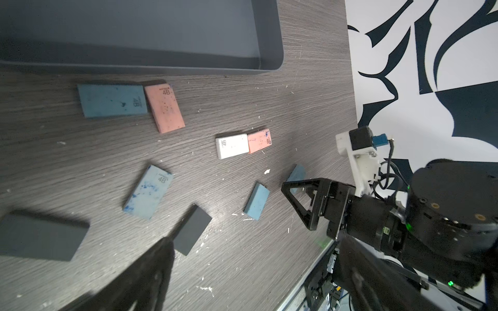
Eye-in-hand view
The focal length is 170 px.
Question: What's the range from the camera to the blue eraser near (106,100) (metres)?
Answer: 0.146

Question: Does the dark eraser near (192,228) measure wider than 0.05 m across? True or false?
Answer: False.

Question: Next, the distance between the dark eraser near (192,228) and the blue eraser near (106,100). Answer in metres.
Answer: 0.142

